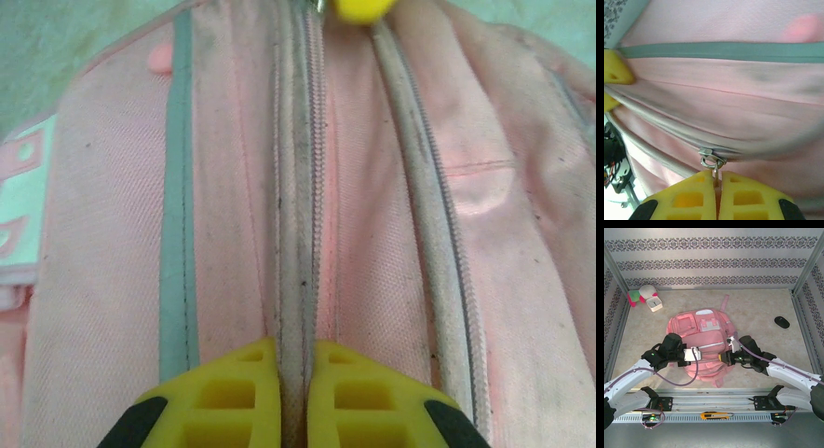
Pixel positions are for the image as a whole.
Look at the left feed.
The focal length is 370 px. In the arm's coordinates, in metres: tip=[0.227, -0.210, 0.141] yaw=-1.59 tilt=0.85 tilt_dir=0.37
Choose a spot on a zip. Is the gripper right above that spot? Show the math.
Zip: pixel (296, 234)
Spot straight below the gripper: (321, 358)
Offset right in the picture ≈ 0.004 m
Offset up in the picture ≈ 0.031 m
Picture right, in the arm's axes = (cos(yaw), sin(yaw)) = (cos(-1.59), sin(-1.59)) = (-0.019, -1.000)
Picture up, in the arm's axes = (-sin(yaw), cos(yaw)) = (1.000, -0.019)
Move = offset right × picture right + offset up × picture up = 0.004 × (-0.019, -1.000) + 0.031 × (1.000, -0.019) = (0.031, -0.005) m
New position = tip + move = (0.227, -0.210) + (0.031, -0.005) = (0.258, -0.215) m
Distance to move = √(0.031² + (-0.005)²) = 0.031 m
Lined up (within 0.02 m)? 0.031 ≥ 0.02, so no
